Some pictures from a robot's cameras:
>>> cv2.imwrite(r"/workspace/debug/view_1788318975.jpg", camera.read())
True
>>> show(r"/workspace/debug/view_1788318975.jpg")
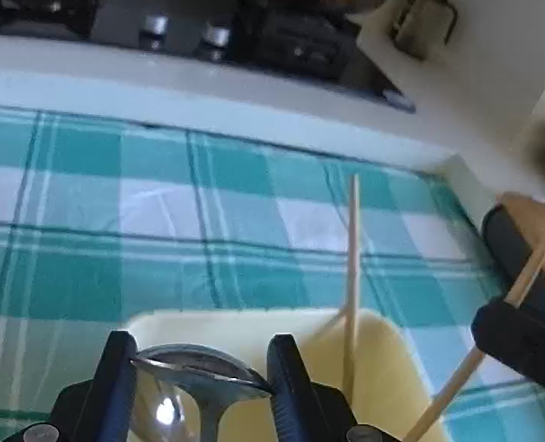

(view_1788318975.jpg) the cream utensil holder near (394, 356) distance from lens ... 24.8 cm
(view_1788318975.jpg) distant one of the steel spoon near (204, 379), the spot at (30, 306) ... the spot at (30, 306)
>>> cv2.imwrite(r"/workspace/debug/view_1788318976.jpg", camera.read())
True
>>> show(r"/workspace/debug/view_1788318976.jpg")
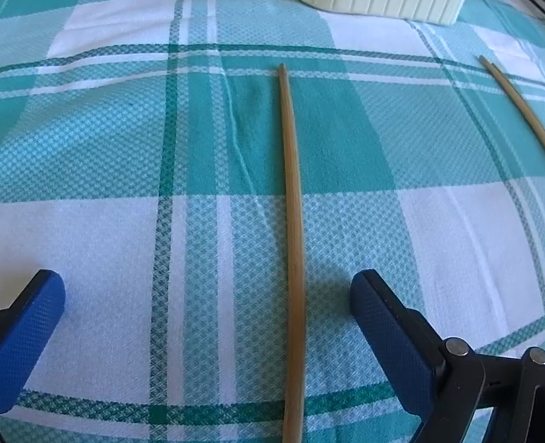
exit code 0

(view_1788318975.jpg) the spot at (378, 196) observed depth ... 59.2 cm
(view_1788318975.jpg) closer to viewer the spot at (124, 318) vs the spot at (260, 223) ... the spot at (124, 318)
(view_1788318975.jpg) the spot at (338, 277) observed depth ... 46.0 cm
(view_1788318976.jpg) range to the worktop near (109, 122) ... 13.4 cm
